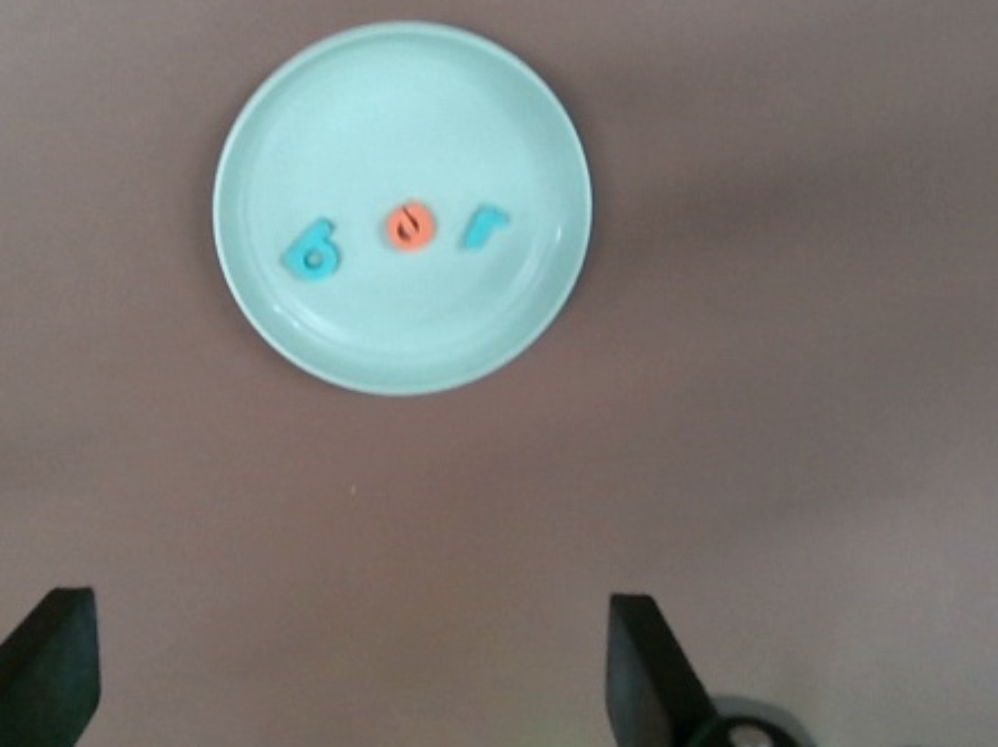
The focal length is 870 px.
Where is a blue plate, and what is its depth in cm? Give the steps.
Pixel: (404, 187)
Opposite edges: (214, 208), (590, 208)
Apparent size = 590 - 214 = 376 px
Actual size: about 19.9 cm
Distance = focal length * actual size / apparent size = 870 * 19.9 / 376 = 46.0 cm
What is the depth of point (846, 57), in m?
0.476
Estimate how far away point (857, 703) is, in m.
0.637
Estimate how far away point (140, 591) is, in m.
0.548
